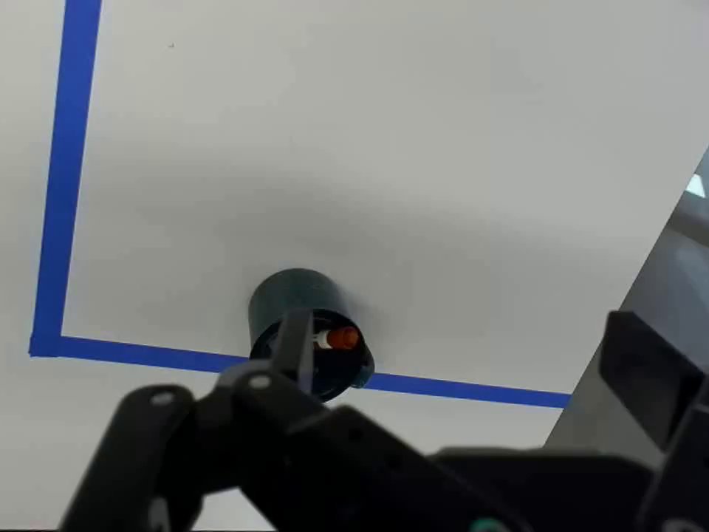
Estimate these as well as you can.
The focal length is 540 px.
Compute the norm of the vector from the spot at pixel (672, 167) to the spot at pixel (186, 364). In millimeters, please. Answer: 554 mm
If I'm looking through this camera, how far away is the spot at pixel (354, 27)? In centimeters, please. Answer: 44.9 cm
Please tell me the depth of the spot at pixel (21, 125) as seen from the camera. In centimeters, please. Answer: 42.5 cm
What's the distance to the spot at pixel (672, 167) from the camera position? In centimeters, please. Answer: 58.2 cm
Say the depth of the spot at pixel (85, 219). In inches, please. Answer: 18.4 in
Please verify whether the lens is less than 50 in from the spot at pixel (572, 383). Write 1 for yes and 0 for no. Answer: 1
